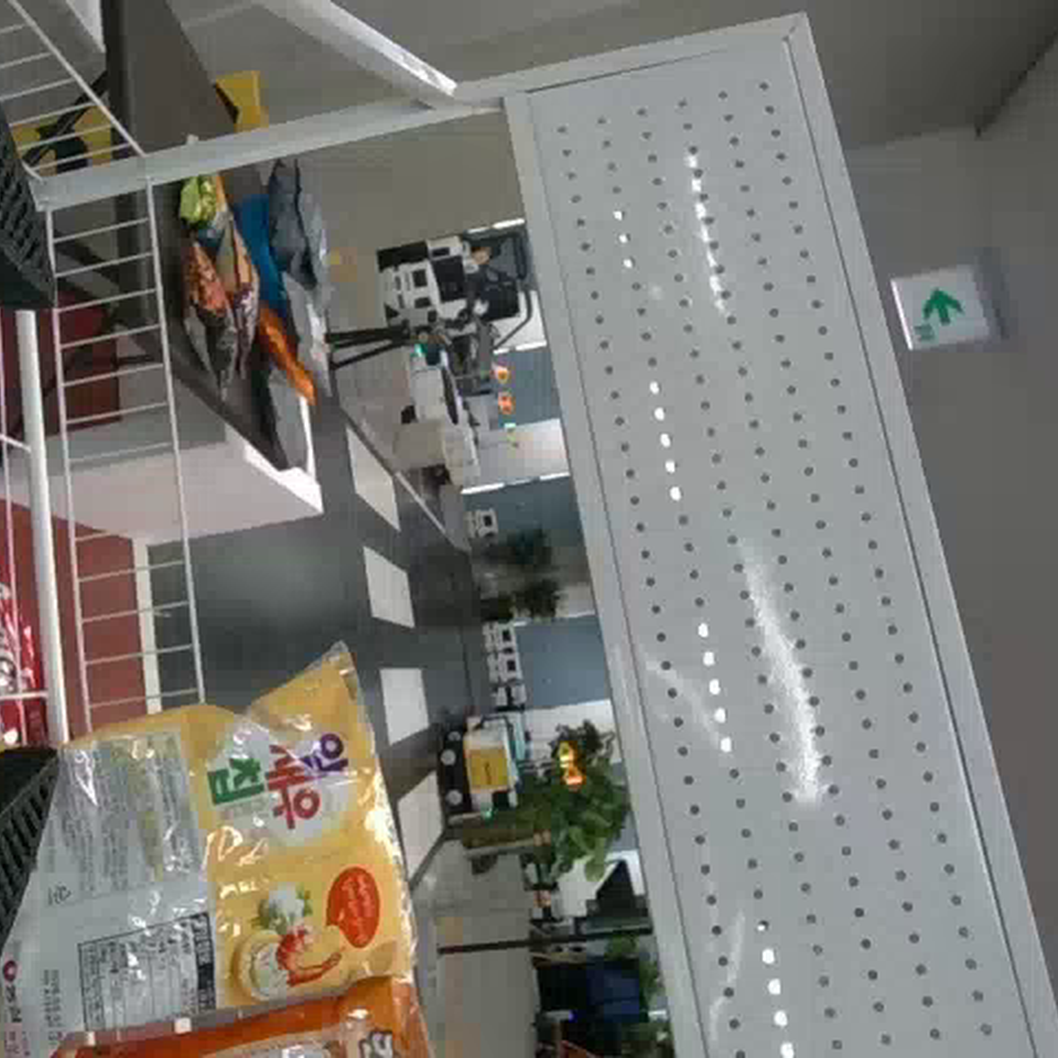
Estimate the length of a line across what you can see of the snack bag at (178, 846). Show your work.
True span: about 15.0 cm
Opposite edges: (150, 718), (215, 1008)
Span in the image = sqrt((215 - 150)^2 + (1008 - 718)^2) = 297 px
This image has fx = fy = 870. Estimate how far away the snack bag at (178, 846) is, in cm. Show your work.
Depth = focal length * true span / span in the image = 870 * 15.0 / 297 = 43.9 cm
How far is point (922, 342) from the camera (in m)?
2.543
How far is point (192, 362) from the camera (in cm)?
140.5
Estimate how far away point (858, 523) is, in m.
0.479
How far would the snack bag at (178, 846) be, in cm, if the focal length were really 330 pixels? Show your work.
Depth = focal length * true span / span in the image = 330 * 15.0 / 297 = 16.7 cm
